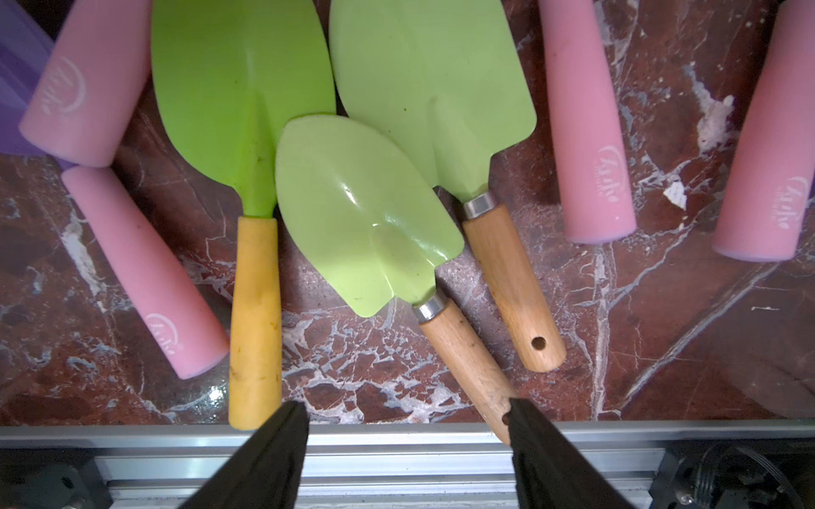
Which vertical direction in the image leads the gripper toward the yellow-handled shovel at (247, 110)? -> up
Down or up: in the picture, where is the yellow-handled shovel at (247, 110) compared with the top shovel at (366, 212)? -> up
Is the claw right of the yellow-handled shovel at (247, 110)? -> yes
In image coordinates, is the wood-handled shovel at (432, 87) located right or left of the yellow-handled shovel at (247, 110)? -> right
With the wood-handled shovel at (432, 87) as the reference, is the top shovel at (366, 212) down or up on screen? -> down
Would the top shovel at (366, 212) be to the right of the fingers in this picture? -> no
Picture the gripper moving 0.1 m forward the way it points: would its fingertips end up past the top shovel at (366, 212)? -> yes
